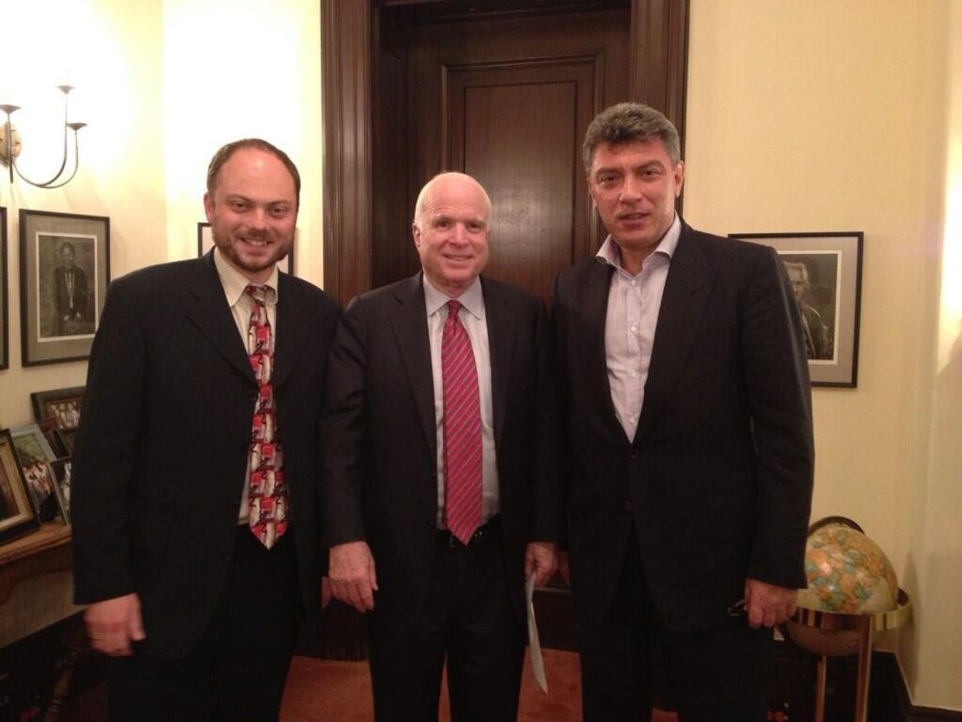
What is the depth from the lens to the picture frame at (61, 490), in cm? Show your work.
Opposite edges: (65, 457), (65, 523)
Physical size across the view ≈ 20.2 cm
Size in pixels = 523 − 457 = 66 px
Focal length ≈ 820 px
Distance = focal length × physical size ÷ size in pixels = 820 × 20.2 ÷ 66 = 251.0 cm
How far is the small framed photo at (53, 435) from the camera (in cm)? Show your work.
Opposite edges: (47, 417), (69, 456)
Physical size across the view ≈ 14.7 cm
Size in pixels = √((69 − 47)² + (456 − 417)²) = 45 px
Distance = focal length × physical size ÷ size in pixels = 820 × 14.7 ÷ 45 = 267.9 cm
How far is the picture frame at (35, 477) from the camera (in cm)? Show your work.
Opposite edges: (25, 424), (57, 517)
Physical size across the view ≈ 30.1 cm
Size in pixels = √((57 − 25)² + (517 − 424)²) = 98 px
Distance = focal length × physical size ÷ size in pixels = 820 × 30.1 ÷ 98 = 251.9 cm
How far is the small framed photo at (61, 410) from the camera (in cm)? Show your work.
Opposite edges: (30, 399), (83, 399)
Physical size across the view ≈ 17.7 cm
Size in pixels = 83 − 30 = 53 px
Distance = focal length × physical size ÷ size in pixels = 820 × 17.7 ÷ 53 = 273.8 cm
